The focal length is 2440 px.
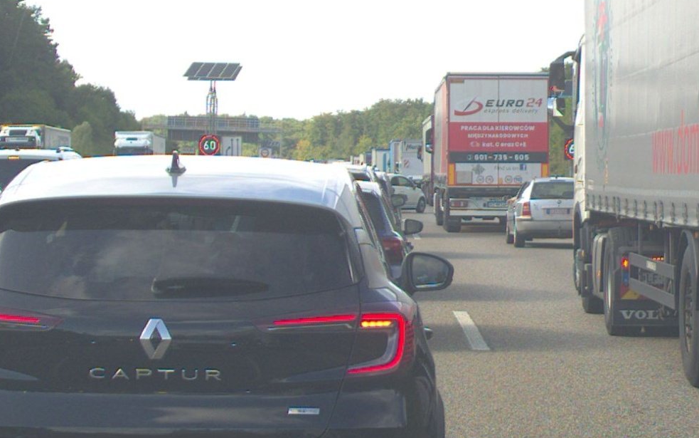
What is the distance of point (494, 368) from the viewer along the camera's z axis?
1857 centimetres

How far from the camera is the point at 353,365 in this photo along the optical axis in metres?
7.24

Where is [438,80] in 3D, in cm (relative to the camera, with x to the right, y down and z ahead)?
(218, -335, 5964)

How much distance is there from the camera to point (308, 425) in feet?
23.6

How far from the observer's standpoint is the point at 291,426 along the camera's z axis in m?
7.18

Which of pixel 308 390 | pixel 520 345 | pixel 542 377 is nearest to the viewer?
pixel 308 390

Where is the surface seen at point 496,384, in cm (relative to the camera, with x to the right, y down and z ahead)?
(104, 116, 1722)

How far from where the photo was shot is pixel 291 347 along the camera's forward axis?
7186 mm

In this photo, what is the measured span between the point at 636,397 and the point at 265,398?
31.0ft

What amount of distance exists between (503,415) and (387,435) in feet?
26.2

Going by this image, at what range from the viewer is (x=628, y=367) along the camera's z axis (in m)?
18.9

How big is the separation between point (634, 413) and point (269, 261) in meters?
8.21

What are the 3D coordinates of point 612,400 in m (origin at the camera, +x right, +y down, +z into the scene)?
(1.75, 1.20, 16.14)

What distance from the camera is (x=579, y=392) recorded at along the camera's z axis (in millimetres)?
16670

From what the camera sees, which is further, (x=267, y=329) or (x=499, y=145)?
(x=499, y=145)

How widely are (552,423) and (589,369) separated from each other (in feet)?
13.1

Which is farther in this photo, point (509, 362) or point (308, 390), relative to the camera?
point (509, 362)

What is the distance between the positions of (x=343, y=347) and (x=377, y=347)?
104mm

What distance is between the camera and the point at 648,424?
48.4 ft

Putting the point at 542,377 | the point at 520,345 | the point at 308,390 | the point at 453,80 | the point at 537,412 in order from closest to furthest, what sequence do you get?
the point at 308,390
the point at 537,412
the point at 542,377
the point at 520,345
the point at 453,80

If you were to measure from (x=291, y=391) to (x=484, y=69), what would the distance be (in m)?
52.8

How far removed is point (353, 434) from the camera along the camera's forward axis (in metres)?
7.22

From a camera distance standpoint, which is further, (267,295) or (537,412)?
(537,412)
